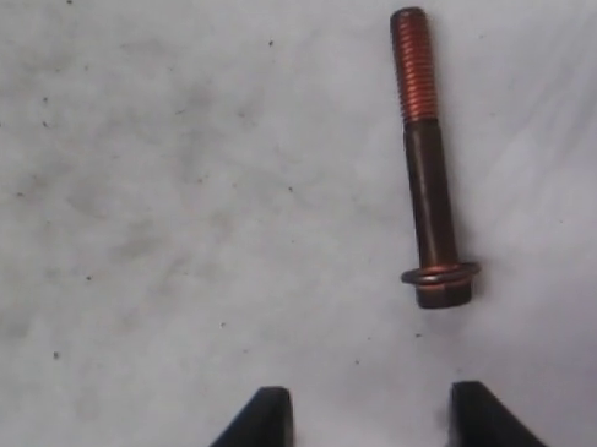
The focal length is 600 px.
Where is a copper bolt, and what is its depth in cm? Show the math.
Position in the image: (430, 167)
Opposite edges: (428, 20), (441, 307)
Apparent size = sqrt((441 - 428)**2 + (307 - 20)**2) = 287 px
True size ~ 7.4 cm
Depth = focal length * true size / apparent size = 600 * 7.4 / 287 = 15.5 cm
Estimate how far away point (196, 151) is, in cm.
17.2
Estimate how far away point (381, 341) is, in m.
0.17
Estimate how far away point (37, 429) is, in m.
0.20
